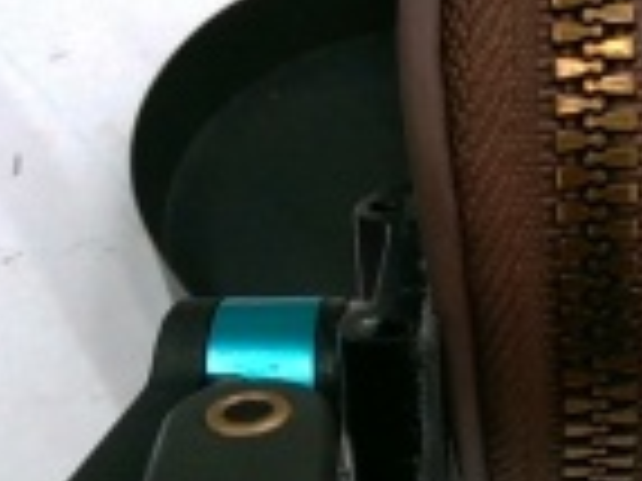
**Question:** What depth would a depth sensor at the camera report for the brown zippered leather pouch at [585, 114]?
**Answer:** 7.7 centimeters

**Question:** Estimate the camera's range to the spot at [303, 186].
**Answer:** 27.8 centimeters

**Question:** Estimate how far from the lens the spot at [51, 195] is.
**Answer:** 28.6 centimeters

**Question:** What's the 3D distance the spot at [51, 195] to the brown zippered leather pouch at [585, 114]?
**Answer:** 22.8 centimeters

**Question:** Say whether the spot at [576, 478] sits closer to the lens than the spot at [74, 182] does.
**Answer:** yes

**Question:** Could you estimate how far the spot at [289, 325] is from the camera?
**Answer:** 9.1 centimeters

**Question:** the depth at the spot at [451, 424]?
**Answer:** 9.0 centimeters

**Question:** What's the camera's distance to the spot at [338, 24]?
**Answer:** 30.8 centimeters

